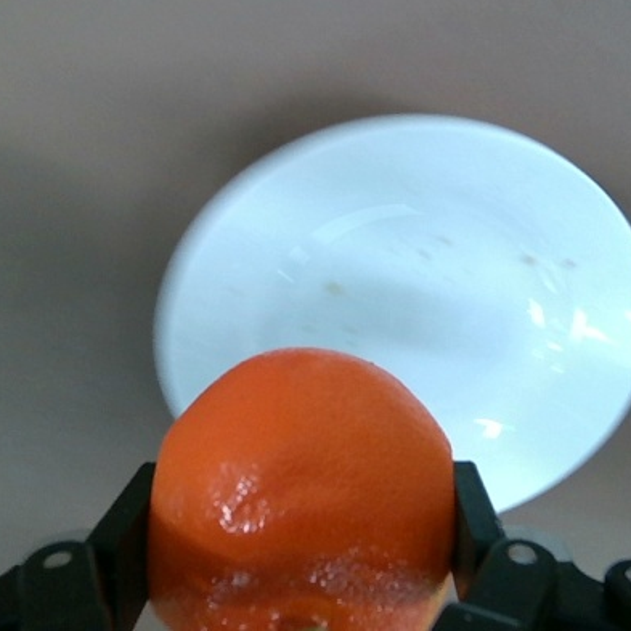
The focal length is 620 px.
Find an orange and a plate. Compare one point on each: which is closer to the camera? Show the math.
Orange: pixel (304, 501), depth ≈ 11.9 cm
Plate: pixel (432, 246), depth ≈ 28.9 cm
Compare the depths: 11.9 < 28.9
Closer to the camera: orange
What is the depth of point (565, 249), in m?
0.274
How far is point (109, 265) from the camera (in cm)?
29.8
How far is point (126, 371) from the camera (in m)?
0.324
